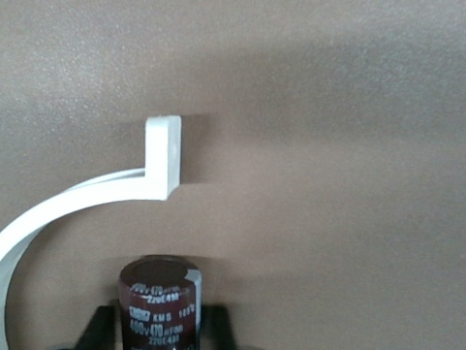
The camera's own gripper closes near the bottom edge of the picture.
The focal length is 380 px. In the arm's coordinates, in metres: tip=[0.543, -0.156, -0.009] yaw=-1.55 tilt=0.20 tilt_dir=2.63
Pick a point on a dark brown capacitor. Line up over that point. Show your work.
Dark brown capacitor: at (160, 329)
Spot straight below the gripper: (161, 341)
Offset right in the image ≈ 0.006 m
Offset up in the image ≈ 0.025 m
Image right, in the arm's axes = (cos(yaw), sin(yaw)) = (cos(-1.55), sin(-1.55)) = (0.021, -1.000)
Image up, in the arm's axes = (-sin(yaw), cos(yaw)) = (1.000, 0.021)
Move = offset right × image right + offset up × image up = 0.006 × (0.021, -1.000) + 0.025 × (1.000, 0.021) = (0.025, -0.005) m
Goal = tip + move = (0.543, -0.156) + (0.025, -0.005) = (0.568, -0.161) m
Distance to move = √(0.025² + (-0.005)²) = 0.025 m
Lined up before the move (within 0.02 m)? 0.025 ≥ 0.02, so no
